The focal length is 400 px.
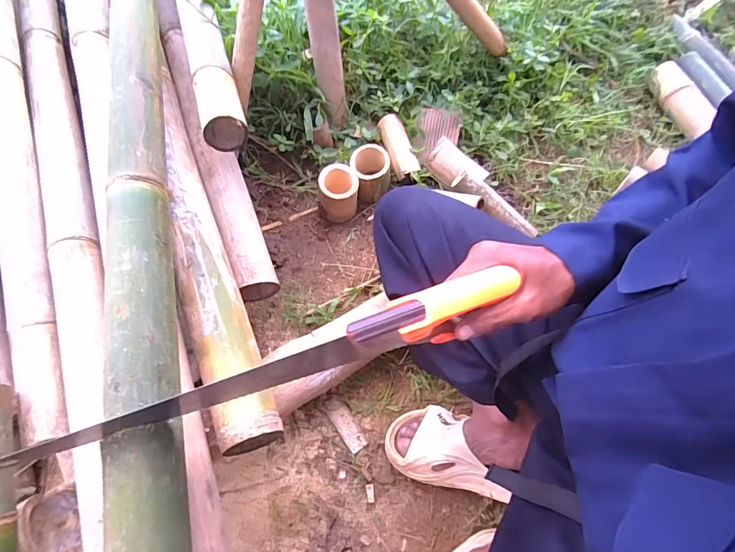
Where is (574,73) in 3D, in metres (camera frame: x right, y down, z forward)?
(0.473, -0.463, 0.923)

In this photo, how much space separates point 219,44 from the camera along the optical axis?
2.324ft

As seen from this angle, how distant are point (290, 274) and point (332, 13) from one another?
1.559 ft

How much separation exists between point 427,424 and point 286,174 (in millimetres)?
602

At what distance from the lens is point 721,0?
1.012m

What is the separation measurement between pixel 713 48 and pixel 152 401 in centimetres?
135.6

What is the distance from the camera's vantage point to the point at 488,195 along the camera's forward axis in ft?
2.565

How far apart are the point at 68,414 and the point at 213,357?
214 millimetres

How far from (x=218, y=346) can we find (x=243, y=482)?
0.272 metres

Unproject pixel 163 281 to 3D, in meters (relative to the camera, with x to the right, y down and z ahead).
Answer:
(-0.237, 0.007, 0.469)

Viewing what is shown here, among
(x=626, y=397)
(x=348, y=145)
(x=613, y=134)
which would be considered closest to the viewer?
(x=626, y=397)

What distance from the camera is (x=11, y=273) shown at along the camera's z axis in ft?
1.881

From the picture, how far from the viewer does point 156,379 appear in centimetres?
40.9

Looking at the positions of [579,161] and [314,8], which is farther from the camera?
[579,161]

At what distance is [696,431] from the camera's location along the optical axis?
0.710ft

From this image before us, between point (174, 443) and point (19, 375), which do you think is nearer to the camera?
point (174, 443)

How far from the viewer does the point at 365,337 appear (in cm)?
33.6

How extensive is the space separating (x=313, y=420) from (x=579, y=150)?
82.0cm

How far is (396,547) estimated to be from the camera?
60.9 centimetres

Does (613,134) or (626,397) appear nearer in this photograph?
(626,397)

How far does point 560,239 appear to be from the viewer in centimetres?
36.2

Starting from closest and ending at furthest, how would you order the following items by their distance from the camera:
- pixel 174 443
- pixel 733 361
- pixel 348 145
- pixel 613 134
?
pixel 733 361 → pixel 174 443 → pixel 348 145 → pixel 613 134

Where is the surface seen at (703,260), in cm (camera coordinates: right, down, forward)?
(19.5, -0.9, 23.4)
